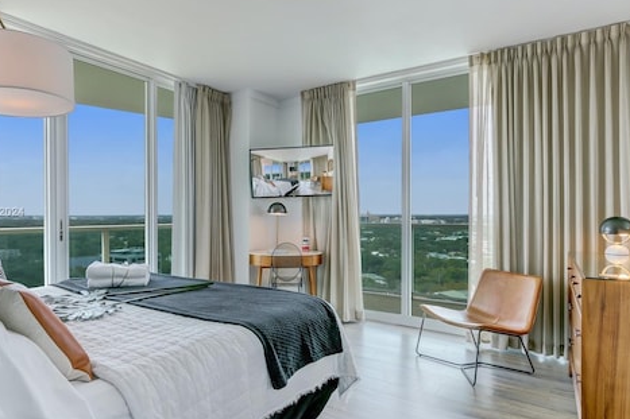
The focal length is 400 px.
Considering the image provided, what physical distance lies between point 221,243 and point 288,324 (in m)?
2.79

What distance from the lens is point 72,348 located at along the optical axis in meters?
1.12

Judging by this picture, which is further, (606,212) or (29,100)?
(606,212)

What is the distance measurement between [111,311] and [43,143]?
200 centimetres

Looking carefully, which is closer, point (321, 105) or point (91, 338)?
point (91, 338)

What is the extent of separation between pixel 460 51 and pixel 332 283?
2.56m

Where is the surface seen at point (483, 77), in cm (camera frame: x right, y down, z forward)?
(148, -117, 368)

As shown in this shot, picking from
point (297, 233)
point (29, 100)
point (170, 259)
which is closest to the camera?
point (29, 100)

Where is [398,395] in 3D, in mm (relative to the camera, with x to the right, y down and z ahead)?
(528, 1199, 2601)

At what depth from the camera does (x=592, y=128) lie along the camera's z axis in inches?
126

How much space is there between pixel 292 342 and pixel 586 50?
10.5ft

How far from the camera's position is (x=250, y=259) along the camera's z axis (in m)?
4.45

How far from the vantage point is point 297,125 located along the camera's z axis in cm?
480

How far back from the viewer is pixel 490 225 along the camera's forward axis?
3642 millimetres

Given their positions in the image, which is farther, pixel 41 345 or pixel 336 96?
pixel 336 96

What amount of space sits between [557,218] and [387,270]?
1651mm

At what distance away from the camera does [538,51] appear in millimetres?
3417

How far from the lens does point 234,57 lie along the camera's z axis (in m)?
3.55

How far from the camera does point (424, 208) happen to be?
13.6 ft

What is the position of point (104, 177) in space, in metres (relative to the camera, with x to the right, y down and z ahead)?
(-1.93, -0.30, 3.50)

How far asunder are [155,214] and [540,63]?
3.68 m

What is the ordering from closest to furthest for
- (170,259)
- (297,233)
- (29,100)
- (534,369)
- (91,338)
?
(91,338) < (29,100) < (534,369) < (170,259) < (297,233)

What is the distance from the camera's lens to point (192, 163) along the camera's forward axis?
423cm
